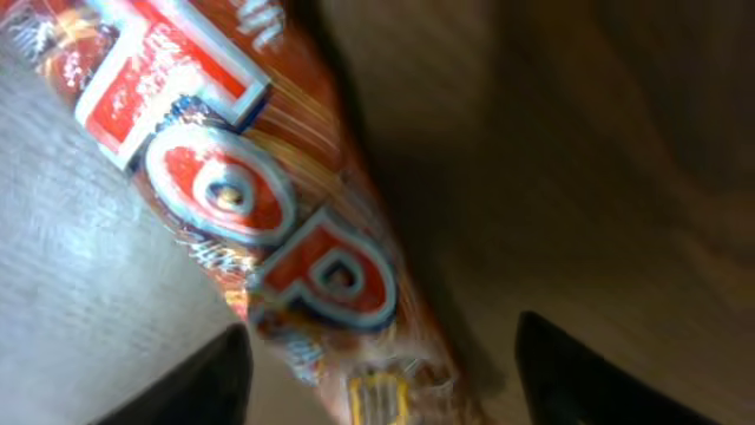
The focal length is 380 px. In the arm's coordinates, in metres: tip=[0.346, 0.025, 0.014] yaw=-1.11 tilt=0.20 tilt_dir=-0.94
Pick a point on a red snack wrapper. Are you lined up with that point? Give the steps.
Red snack wrapper: at (192, 82)
Spot straight below the gripper: (369, 337)
Error right in the image ≈ -0.032 m
Error up in the image ≈ 0.064 m
Image right, in the arm's axes = (cos(yaw), sin(yaw)) = (cos(-1.11), sin(-1.11)) = (0.445, -0.896)
Image up, in the arm's axes = (-sin(yaw), cos(yaw)) = (0.896, 0.445)
Move = error right · image right + error up · image up = -0.032 · (0.445, -0.896) + 0.064 · (0.896, 0.445) = (0.043, 0.057) m
New position = tip + move = (0.346, 0.025) + (0.043, 0.057) = (0.389, 0.082) m
Distance to move = √(0.043² + 0.057²) = 0.071 m
Lined up (within 0.02 m)? 0.071 ≥ 0.02, so no
